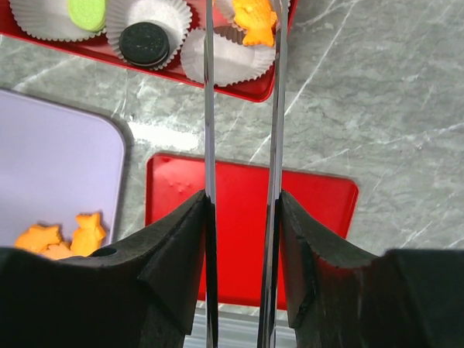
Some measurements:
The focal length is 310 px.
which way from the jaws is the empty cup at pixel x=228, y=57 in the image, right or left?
left
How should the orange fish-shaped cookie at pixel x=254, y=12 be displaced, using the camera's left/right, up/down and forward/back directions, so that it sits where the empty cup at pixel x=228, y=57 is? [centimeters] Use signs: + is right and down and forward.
(-2.7, 2.9, 3.5)
